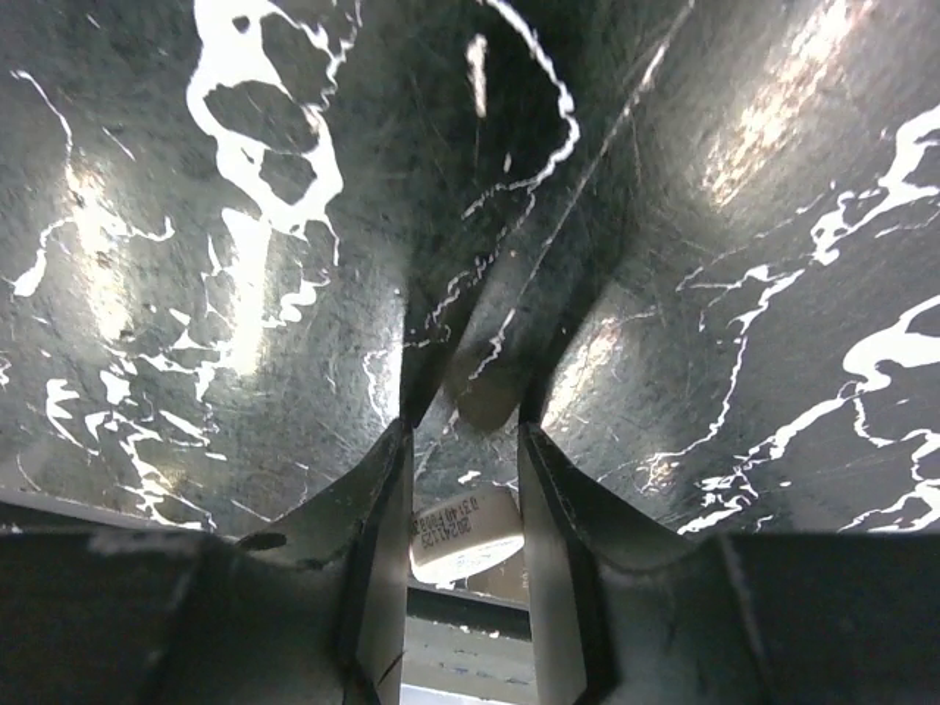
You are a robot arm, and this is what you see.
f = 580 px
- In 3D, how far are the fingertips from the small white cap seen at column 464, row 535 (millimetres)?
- Roughly 26 mm
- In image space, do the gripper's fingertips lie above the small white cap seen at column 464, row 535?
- Yes
